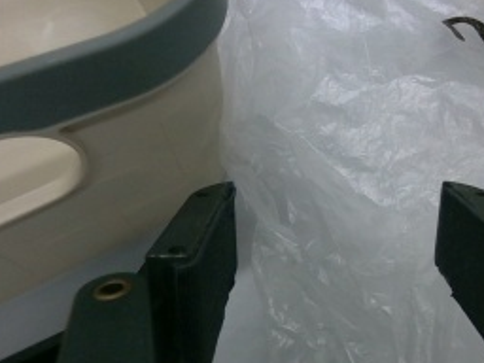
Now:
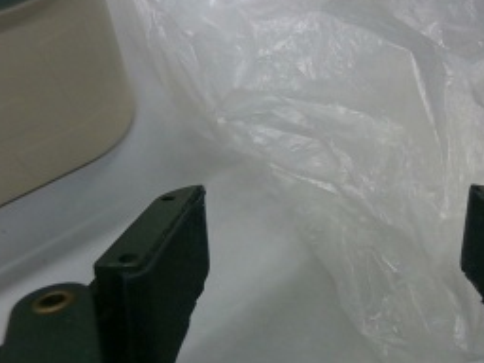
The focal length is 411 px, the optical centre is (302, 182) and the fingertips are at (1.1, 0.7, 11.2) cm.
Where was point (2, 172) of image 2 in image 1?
[110, 226]
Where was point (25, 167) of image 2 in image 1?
[129, 223]
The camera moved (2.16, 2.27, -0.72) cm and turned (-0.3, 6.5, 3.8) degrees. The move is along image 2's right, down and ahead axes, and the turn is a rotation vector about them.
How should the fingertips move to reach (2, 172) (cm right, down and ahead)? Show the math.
Same point in image 1: (110, 226)
Lens distortion: small
With the camera's turn undone = (110, 226) rotated by (0.3, -6.5, -3.8) degrees = (54, 242)
Shift in y = 242 − 172 = 70 px
Pixels from centre = 242 − 182 = 60 px
Depth = (focal length × move down − pixels from centre × move ahead) / shift = (411 × 2.27 − 60 × (-0.72)) / 70 = (932.97 − (-43.2)) / 70 = 976.17 / 70 = 13.9 cm
Right of the camera = (x − centre x) × depth / focal length = (2 − 302) × 13.9 / 411 = -10.1 cm
Down from the camera = (y − centre y) × depth / focal length = (172 − 182) × 13.9 / 411 = -0.3 cm
From the fingertips = (right, down, depth) − fingertips = (-10.1, -0.3, 13.9) − (1.1, 0.7, 11.2) = (-11.2, -1.0, 2.7) cm
Between the fingers? no
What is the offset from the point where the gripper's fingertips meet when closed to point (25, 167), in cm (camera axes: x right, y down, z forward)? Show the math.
Same point in image 1: (129, 223)
Lens distortion: small
With the camera's turn undone = (129, 223) rotated by (0.3, -6.5, -3.8) degrees = (75, 237)
Shift in y = 237 − 167 = 70 px
Pixels from centre = 237 − 182 = 55 px
Depth = (focal length × move down − pixels from centre × move ahead) / shift = (411 × 2.27 − 55 × (-0.72)) / 70 = (932.97 − (-39.6)) / 70 = 972.57 / 70 = 13.9 cm
Right of the camera = (x − centre x) × depth / focal length = (25 − 302) × 13.9 / 411 = -9.4 cm
Down from the camera = (y − centre y) × depth / focal length = (167 − 182) × 13.9 / 411 = -0.5 cm
From the fingertips = (right, down, depth) − fingertips = (-9.4, -0.5, 13.9) − (1.1, 0.7, 11.2) = (-10.5, -1.2, 2.7) cm
Between the fingers? no
